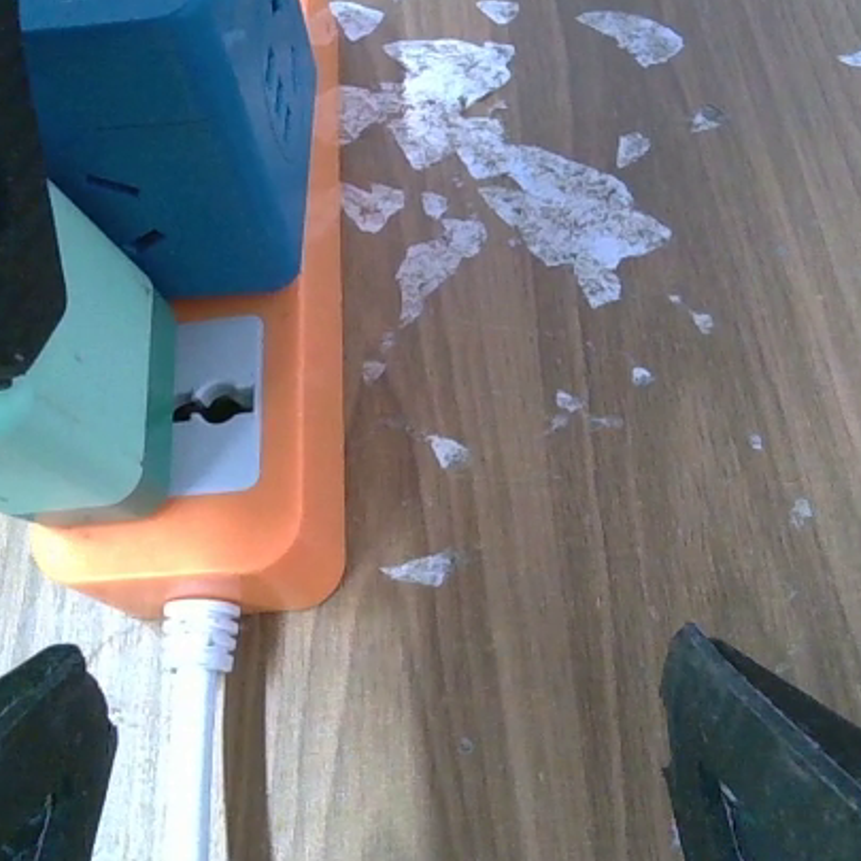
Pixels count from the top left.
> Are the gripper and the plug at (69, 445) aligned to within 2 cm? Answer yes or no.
no
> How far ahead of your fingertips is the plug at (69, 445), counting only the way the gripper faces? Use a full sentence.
Moving straight along its axis, the tool tip reaches the level of the plug at (69, 445) after 1.0 in.
